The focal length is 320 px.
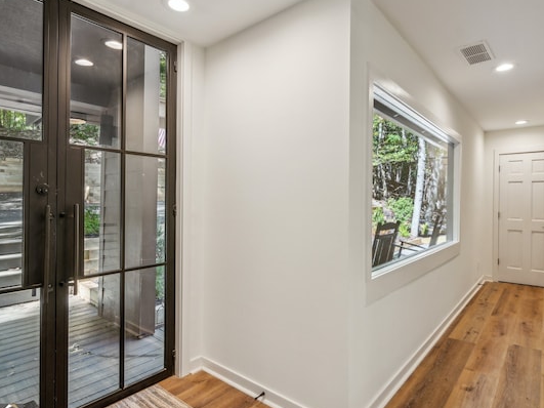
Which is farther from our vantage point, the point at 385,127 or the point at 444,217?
the point at 444,217

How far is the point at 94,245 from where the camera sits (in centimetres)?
204

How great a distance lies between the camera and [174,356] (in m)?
2.43

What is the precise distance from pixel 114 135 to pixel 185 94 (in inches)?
24.2

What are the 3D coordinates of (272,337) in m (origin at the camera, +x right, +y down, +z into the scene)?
(0.00, 0.86, 2.07)

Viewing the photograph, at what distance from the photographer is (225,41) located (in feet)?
7.86

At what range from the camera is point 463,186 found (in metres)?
3.92

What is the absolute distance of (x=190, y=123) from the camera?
2.45 meters

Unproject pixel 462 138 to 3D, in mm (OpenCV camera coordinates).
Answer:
(2367, -807, 3906)

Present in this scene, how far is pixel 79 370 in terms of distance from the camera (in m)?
1.99

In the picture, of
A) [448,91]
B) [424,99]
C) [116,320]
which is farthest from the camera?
[448,91]

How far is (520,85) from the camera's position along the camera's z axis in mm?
3220

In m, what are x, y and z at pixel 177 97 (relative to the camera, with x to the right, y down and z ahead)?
(-0.69, -0.78, 2.43)

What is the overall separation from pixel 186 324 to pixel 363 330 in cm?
133

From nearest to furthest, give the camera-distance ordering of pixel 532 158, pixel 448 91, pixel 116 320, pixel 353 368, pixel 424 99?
1. pixel 353 368
2. pixel 116 320
3. pixel 424 99
4. pixel 448 91
5. pixel 532 158

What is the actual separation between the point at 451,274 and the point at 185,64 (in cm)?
332

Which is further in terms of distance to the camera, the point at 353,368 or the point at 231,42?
the point at 231,42

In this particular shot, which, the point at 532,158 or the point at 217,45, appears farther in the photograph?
the point at 532,158

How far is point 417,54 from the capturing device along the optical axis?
2600 mm

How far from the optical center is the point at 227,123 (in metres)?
2.36

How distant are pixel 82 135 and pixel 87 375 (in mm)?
1460

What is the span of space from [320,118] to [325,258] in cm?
79

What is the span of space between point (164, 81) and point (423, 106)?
81.6 inches
